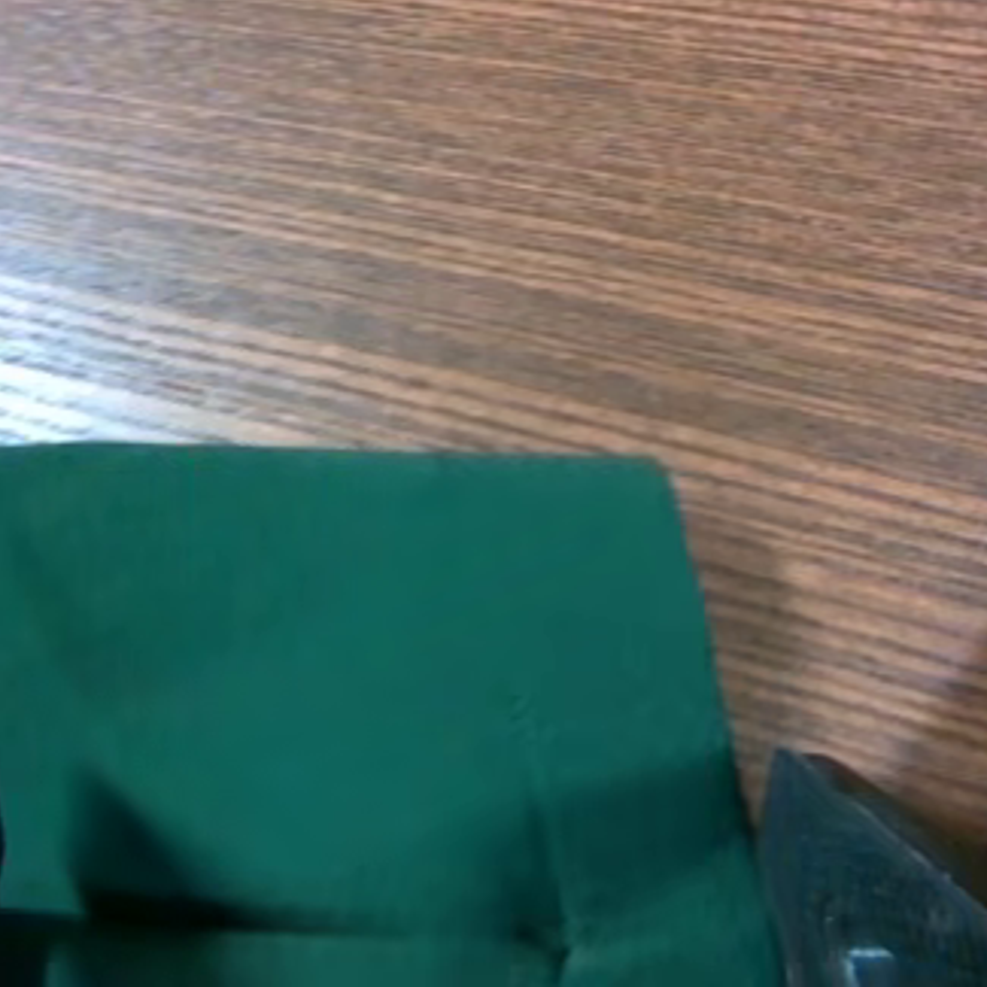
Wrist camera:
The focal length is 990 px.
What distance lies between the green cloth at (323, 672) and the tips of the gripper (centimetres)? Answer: 2.2 cm
